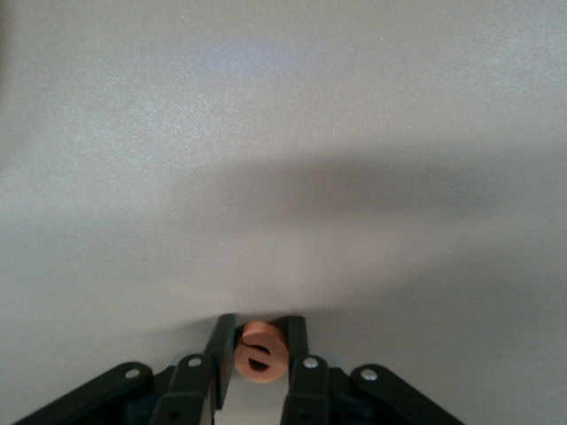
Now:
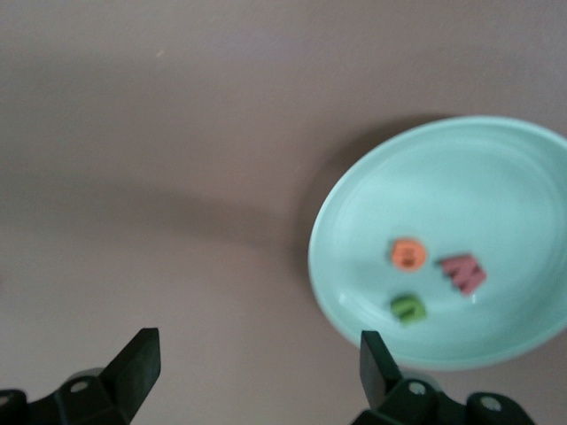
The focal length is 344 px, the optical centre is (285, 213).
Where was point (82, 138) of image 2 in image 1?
[442, 350]
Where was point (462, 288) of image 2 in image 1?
out of view
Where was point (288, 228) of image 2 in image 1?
out of view
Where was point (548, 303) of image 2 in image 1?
out of view
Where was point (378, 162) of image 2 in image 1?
out of view
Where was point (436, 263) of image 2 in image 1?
out of view
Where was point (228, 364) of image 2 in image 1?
out of view
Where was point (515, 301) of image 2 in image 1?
out of view
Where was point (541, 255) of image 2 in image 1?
out of view
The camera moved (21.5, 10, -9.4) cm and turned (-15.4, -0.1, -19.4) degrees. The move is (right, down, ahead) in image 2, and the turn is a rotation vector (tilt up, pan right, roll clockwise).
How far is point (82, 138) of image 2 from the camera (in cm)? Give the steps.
In image 1: (442, 350)
Lens distortion: small
With the camera's turn undone = (442, 350) rotated by (15.4, 0.1, 19.4) degrees = (395, 292)
Disparity in x = 395 - 82 = 313 px
Pixels from centre = 395 - 285 = 110 px
Depth = (focal length * move right - pixels from centre * move ahead) / disparity = (344 * 21.5 - 110 * (-9.4)) / 313 = (7396 - (-1034)) / 313 = 8430 / 313 = 26.9 cm
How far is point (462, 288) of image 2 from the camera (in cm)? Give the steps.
In image 1: out of view, so can't triangulate
Estimated depth ≈ 26.8 cm
